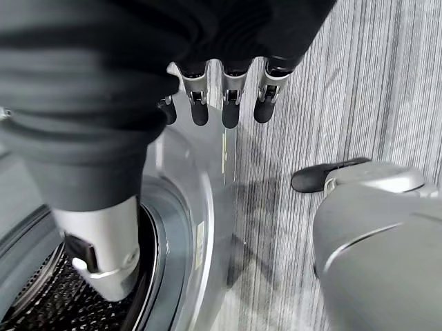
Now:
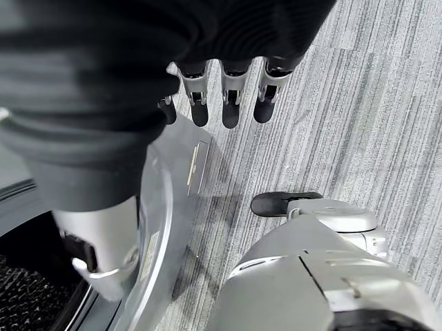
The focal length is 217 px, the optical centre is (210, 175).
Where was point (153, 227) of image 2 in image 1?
[197, 217]
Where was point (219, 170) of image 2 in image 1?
[251, 154]
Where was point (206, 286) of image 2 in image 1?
[259, 271]
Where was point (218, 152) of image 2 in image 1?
[247, 135]
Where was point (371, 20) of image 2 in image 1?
out of view
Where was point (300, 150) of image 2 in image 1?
[337, 115]
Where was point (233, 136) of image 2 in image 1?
hidden
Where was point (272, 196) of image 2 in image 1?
[313, 170]
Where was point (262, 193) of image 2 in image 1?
[302, 169]
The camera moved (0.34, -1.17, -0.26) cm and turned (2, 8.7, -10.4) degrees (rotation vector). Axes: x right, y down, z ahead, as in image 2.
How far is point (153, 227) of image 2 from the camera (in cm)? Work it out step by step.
Match in image 1: (197, 217)
Lens distortion: small
Corrected for the turn = (197, 217) rotated by (-2, -8.7, 10.4) degrees = (155, 220)
Disparity in y = 220 - 227 = -7 px, too small to triangulate
Estimated depth ≈ 39.8 cm
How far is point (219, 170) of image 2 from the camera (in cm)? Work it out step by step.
Match in image 1: (251, 154)
Lens distortion: small
Corrected for the turn = (251, 154) rotated by (-2, -8.7, 10.4) degrees = (220, 167)
Disparity in y = 167 - 170 = -3 px, too small to triangulate
Estimated depth ≈ 62.1 cm
